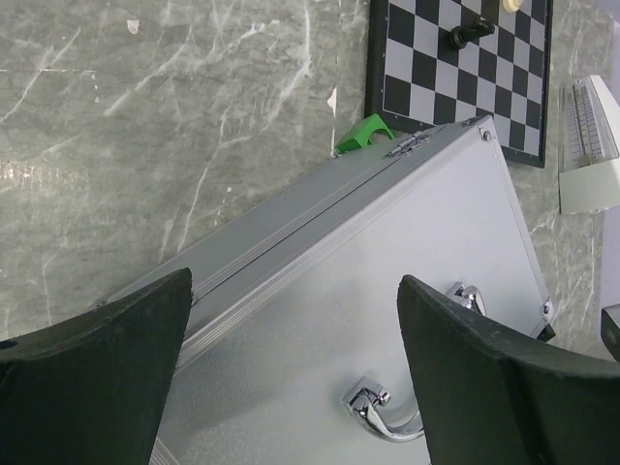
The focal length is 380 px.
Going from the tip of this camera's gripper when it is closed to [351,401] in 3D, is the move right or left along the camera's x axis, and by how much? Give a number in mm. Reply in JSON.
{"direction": "right", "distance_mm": 25}

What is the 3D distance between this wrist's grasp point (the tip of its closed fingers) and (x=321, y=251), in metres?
0.02

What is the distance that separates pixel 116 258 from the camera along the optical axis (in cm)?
27.0

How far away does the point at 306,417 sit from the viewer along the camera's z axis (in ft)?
0.53

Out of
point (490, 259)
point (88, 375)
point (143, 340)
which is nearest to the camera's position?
point (88, 375)

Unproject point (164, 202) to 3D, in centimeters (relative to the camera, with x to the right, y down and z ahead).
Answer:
(-10.9, -2.4, 28.5)

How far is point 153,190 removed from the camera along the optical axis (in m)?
0.28

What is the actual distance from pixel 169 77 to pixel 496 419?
29.8cm

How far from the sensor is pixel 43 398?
67 millimetres

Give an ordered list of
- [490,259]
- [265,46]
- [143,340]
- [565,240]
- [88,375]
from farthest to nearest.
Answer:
[565,240], [265,46], [490,259], [143,340], [88,375]

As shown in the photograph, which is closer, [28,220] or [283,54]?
[28,220]

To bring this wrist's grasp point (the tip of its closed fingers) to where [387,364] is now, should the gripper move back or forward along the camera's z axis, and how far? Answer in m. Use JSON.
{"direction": "forward", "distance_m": 0.033}

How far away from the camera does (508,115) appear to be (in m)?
0.48

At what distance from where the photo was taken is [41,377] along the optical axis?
0.220ft

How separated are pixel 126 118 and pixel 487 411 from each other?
0.28 metres

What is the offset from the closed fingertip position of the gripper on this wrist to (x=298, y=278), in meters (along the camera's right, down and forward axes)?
(0.002, 0.000, 0.008)

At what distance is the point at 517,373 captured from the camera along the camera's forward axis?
64 millimetres

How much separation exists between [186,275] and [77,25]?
0.719 ft

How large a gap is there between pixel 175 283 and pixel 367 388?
0.321 ft

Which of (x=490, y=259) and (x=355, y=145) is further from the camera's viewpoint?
(x=355, y=145)

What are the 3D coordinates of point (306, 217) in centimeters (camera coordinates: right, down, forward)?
(-0.1, -0.9, 20.0)

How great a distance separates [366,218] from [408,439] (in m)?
0.11

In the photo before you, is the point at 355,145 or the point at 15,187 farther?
the point at 355,145

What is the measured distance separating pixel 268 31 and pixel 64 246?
0.776 ft

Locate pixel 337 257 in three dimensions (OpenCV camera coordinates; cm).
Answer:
(1.3, 1.0, 16.8)

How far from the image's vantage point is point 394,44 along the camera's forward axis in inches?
14.70

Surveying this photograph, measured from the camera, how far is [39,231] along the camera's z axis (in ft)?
0.80
